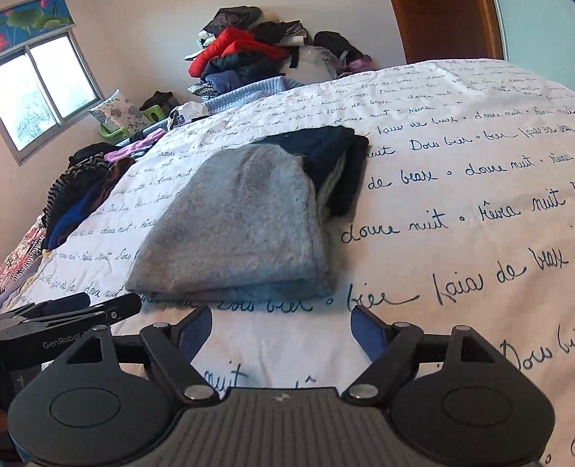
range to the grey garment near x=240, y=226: 242 millimeters.
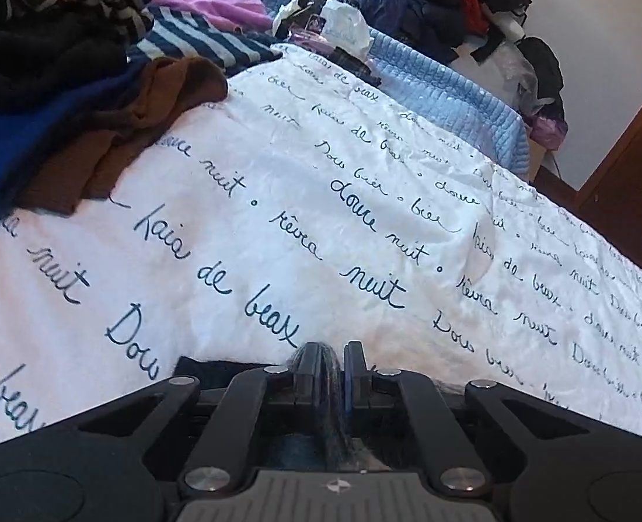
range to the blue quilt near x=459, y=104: 740 millimeters.
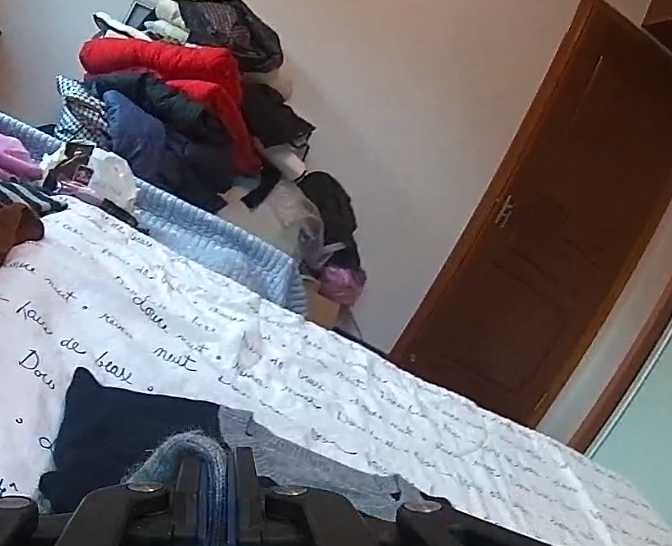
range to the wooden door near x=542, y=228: 2760 millimeters.
